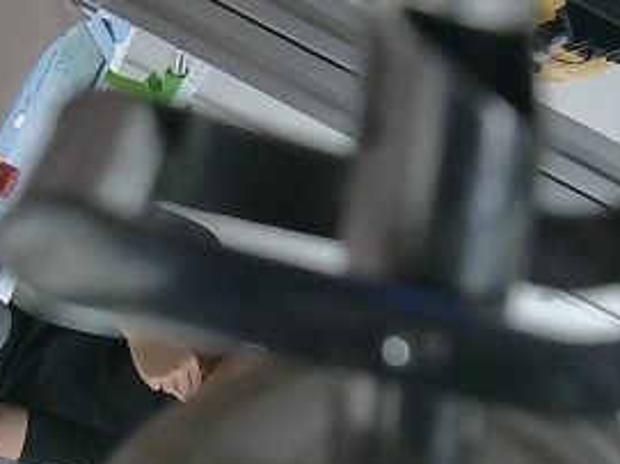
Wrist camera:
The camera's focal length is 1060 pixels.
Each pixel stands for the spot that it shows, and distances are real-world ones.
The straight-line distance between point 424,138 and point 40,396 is 63.0 inches.
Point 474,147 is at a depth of 4.6 inches.
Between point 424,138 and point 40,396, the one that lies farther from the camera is point 40,396.
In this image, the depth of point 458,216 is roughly 4.7 inches.
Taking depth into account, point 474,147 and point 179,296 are 1.4 inches apart.
